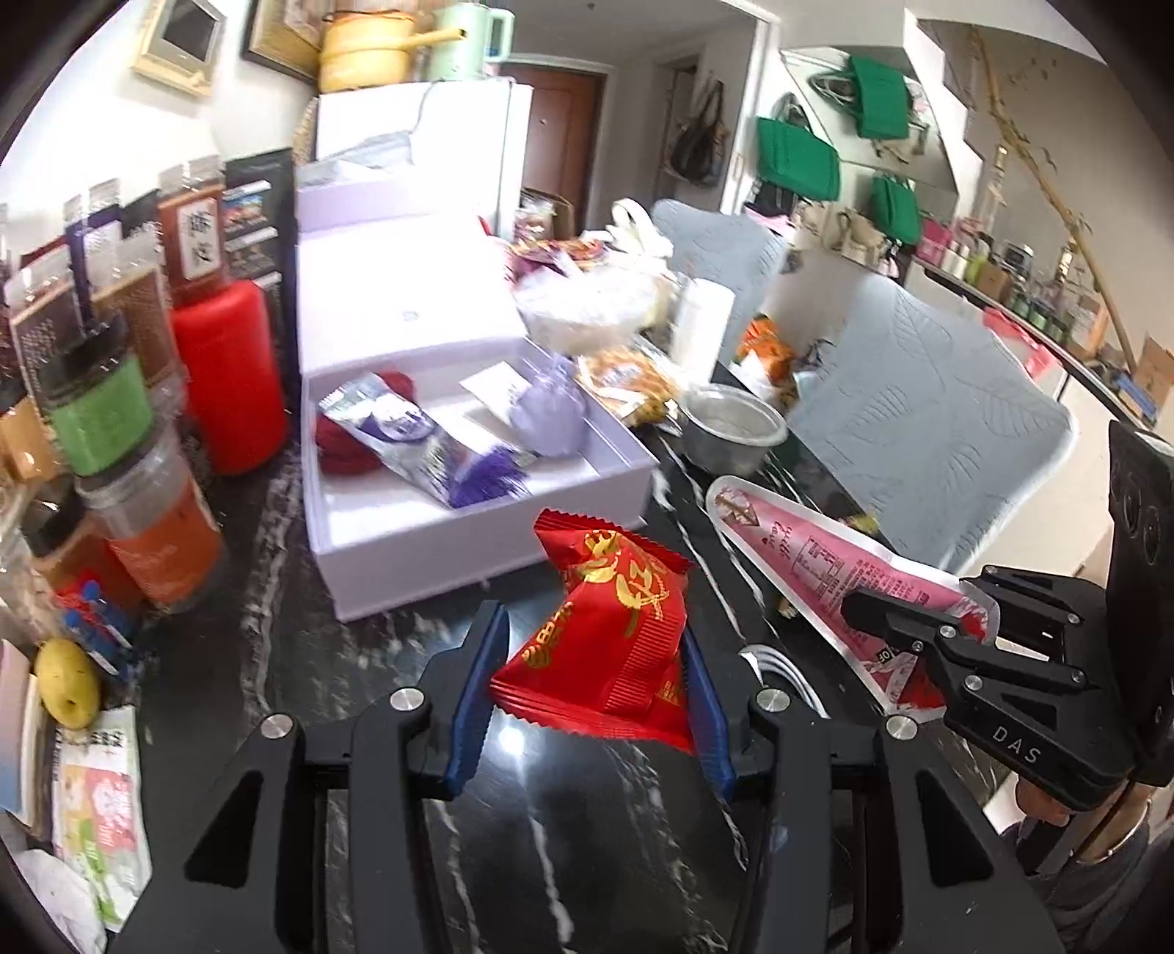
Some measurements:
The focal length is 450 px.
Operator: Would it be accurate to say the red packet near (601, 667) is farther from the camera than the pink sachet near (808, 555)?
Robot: No
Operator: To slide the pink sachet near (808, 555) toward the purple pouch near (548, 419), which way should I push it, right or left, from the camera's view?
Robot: Left
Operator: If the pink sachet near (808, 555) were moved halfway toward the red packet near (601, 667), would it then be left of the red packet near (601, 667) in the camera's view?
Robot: No
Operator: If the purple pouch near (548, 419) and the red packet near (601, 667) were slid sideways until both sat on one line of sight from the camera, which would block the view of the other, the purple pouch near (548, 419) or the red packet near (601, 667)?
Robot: The red packet
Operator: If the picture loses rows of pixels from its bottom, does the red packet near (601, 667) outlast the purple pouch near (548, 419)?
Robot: No
